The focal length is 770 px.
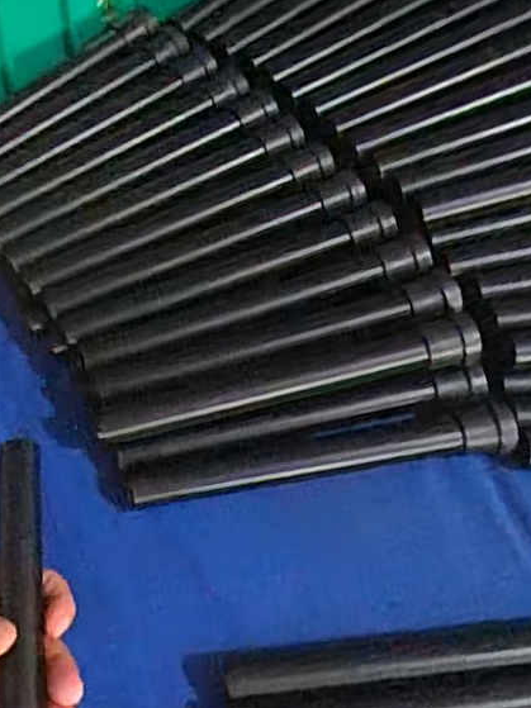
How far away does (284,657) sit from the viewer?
1.405ft

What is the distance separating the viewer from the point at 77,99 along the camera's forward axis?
598mm

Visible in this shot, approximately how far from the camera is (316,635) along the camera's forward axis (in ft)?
1.46

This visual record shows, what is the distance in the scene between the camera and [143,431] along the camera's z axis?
0.47m

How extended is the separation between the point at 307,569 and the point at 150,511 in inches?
3.96

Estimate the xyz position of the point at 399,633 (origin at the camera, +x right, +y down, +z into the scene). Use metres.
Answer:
(0.076, 0.161, 0.451)

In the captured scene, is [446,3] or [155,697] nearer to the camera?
[155,697]

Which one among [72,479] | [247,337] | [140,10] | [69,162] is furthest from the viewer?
[140,10]

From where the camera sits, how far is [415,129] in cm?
60.3

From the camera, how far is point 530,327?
0.54 metres

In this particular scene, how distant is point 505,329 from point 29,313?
325 mm

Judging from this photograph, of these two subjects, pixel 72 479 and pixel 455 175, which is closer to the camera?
pixel 72 479

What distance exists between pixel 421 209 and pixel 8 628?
394 millimetres

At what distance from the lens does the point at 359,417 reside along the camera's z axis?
19.98 inches

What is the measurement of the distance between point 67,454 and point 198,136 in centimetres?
27.5

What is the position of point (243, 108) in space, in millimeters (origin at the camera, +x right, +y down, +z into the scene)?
(-18, -194, 611)

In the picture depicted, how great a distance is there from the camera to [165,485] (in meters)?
0.47

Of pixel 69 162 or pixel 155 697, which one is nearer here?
pixel 155 697

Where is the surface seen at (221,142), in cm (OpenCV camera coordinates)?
(-3.5, -16.3, 59.3)

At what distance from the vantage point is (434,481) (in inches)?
19.56

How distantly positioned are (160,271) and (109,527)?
0.18 metres

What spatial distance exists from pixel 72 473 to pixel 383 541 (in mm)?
194

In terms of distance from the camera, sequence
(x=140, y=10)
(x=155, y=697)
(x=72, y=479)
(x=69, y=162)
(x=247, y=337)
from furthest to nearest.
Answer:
(x=140, y=10) → (x=69, y=162) → (x=247, y=337) → (x=72, y=479) → (x=155, y=697)
